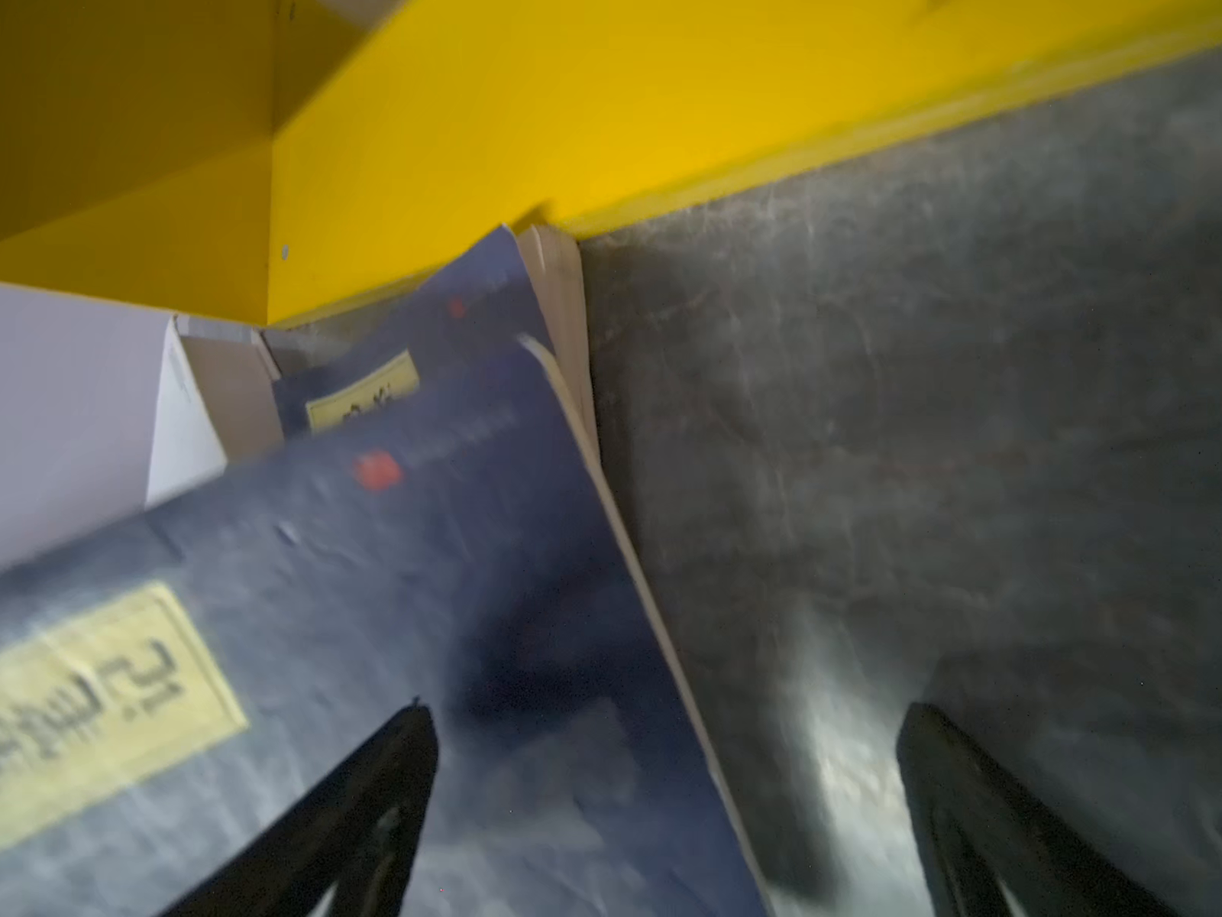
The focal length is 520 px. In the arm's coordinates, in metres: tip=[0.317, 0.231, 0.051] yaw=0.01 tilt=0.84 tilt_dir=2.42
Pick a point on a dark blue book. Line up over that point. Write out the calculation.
Dark blue book: at (156, 679)
Going straight down, the gripper lands at: (753, 678)
Error right in the picture ~ -0.079 m
Error up in the picture ~ 0.008 m
Picture right, in the arm's axes = (cos(yaw), sin(yaw)) = (cos(0.01), sin(0.01)) = (1.000, 0.010)
Picture up, in the arm's axes = (-sin(yaw), cos(yaw)) = (-0.010, 1.000)
Move = error right * picture right + error up * picture up = -0.079 * (1.000, 0.010) + 0.008 * (-0.010, 1.000) = (-0.079, 0.007) m
Target = tip + move = (0.317, 0.231) + (-0.079, 0.007) = (0.238, 0.238) m
Length of the move = sqrt((-0.079)**2 + 0.007**2) = 0.079 m
Lined up before moving (within 0.02 m)? 0.079 >= 0.02, so no
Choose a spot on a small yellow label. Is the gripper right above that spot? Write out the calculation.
Small yellow label: at (100, 701)
Going straight down, the gripper lands at: (753, 678)
Error right in the picture ~ -0.087 m
Error up in the picture ~ 0.004 m
Picture right, in the arm's axes = (cos(yaw), sin(yaw)) = (cos(0.01), sin(0.01)) = (1.000, 0.010)
Picture up, in the arm's axes = (-sin(yaw), cos(yaw)) = (-0.010, 1.000)
Move = error right * picture right + error up * picture up = -0.087 * (1.000, 0.010) + 0.004 * (-0.010, 1.000) = (-0.087, 0.003) m
Target = tip + move = (0.317, 0.231) + (-0.087, 0.003) = (0.230, 0.234) m
Length of the move = sqrt((-0.087)**2 + 0.003**2) = 0.087 m
Lined up (within 0.02 m)? 0.087 >= 0.02, so no
